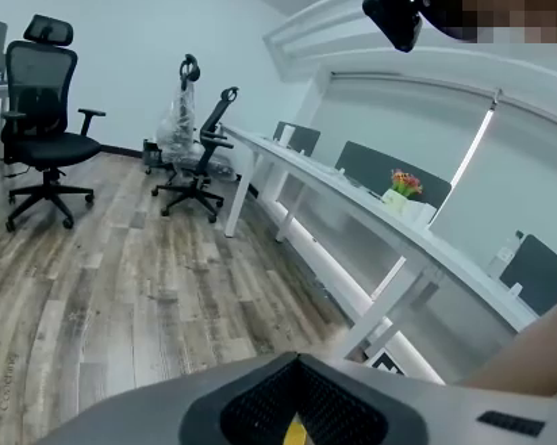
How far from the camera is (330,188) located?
70.6 cm

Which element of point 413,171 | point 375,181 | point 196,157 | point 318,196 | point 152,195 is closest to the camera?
point 413,171

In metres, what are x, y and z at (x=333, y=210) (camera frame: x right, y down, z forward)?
(0.498, -0.119, 1.838)

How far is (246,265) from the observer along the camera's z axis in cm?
133.6

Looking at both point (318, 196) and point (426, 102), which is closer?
point (426, 102)

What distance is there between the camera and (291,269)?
150.8 centimetres

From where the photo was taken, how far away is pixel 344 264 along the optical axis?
1627 millimetres

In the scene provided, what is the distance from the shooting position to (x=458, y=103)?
1007 millimetres

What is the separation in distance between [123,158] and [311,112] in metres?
2.318

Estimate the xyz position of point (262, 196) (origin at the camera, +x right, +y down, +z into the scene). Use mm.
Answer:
(-198, -328, 2615)

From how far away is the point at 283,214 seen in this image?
92.53 inches

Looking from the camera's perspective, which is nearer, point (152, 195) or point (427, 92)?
point (427, 92)

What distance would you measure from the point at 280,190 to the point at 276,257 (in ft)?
4.038

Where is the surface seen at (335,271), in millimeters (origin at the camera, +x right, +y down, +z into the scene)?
(465, 390, 1576)

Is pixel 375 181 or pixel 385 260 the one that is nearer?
pixel 375 181

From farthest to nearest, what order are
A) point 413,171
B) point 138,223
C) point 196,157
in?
point 196,157, point 138,223, point 413,171

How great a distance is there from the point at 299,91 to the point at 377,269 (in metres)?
2.179

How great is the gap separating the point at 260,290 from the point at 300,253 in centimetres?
72.1

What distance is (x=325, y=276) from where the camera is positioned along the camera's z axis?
4.956ft

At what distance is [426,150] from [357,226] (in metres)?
0.764

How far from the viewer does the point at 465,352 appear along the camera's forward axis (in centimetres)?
73.6

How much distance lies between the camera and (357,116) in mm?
1758

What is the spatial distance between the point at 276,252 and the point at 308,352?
902mm
